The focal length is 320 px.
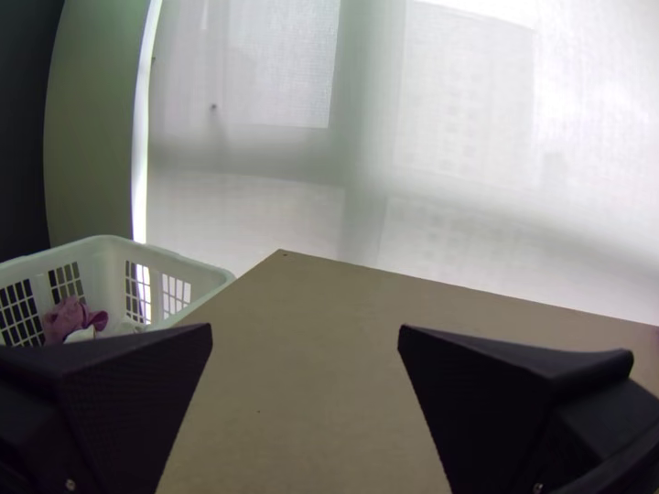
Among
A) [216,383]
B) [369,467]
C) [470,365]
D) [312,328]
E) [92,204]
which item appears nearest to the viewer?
[470,365]

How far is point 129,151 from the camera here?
0.671 metres

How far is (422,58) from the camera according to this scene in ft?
1.644

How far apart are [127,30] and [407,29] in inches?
28.23

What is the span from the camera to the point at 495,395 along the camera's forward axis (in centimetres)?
5.7

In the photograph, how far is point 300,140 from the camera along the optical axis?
59.1 centimetres

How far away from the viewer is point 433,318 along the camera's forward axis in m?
0.420

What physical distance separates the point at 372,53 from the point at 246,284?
47.6 cm

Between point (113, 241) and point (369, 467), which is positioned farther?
point (113, 241)

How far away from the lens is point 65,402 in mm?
35

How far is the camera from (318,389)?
0.878 feet

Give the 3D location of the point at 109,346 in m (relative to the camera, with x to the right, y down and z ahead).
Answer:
(-0.049, 0.023, 0.056)

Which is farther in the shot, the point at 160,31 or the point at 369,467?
the point at 160,31

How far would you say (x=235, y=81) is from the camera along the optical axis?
58.0 centimetres

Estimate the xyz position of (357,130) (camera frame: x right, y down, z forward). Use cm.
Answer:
(5.5, -22.0, 56.7)

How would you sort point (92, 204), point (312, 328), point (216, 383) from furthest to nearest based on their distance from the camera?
point (92, 204) > point (312, 328) > point (216, 383)

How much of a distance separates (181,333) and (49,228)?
128.4 cm

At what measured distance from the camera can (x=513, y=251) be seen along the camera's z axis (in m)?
0.565

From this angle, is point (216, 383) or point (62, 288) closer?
point (216, 383)

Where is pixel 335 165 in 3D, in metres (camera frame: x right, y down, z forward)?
(0.013, -0.157, 0.593)

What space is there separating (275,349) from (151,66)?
74.2 centimetres

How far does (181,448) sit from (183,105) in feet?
2.253

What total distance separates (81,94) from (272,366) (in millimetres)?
986
